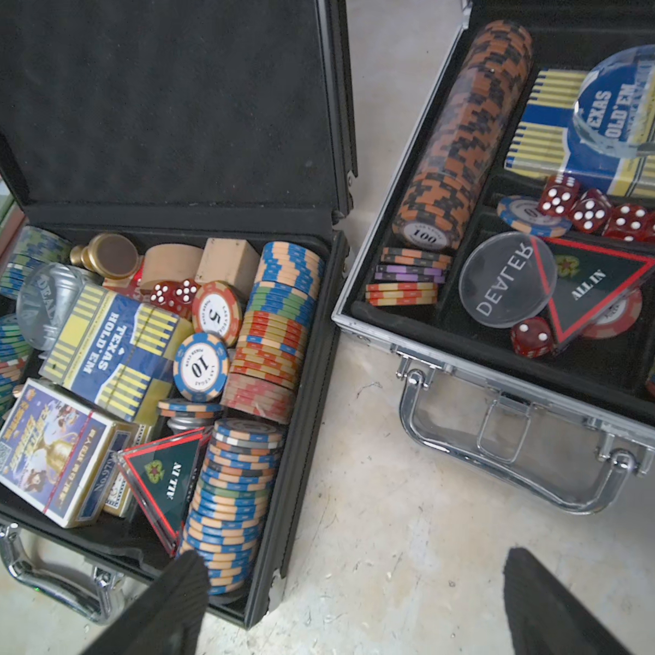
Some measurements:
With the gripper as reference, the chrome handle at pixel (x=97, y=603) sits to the left.
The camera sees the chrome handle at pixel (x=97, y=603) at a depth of 226 millimetres.
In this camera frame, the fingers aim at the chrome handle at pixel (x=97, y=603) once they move down.
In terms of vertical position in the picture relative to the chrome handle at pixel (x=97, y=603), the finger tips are further up.
